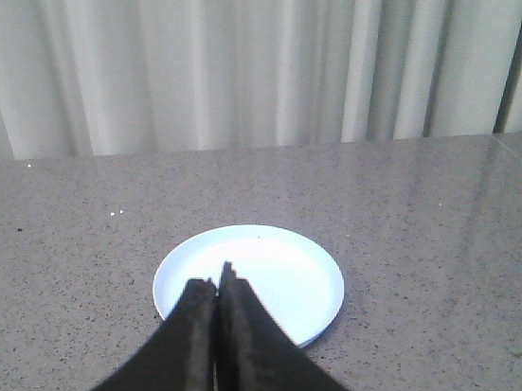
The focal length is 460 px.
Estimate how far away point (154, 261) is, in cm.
52.1
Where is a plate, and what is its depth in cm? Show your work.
Location: (296, 278)
Endpoints: (162, 261), (342, 297)
Apparent size = √((342 − 162)² + (297 − 261)²) = 184 px
Physical size ≈ 18.5 cm
Distance from the camera = focal length × physical size / apparent size = 460 × 18.5 / 184 = 46.2 cm
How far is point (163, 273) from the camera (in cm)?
47.6
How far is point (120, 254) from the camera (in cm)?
53.6
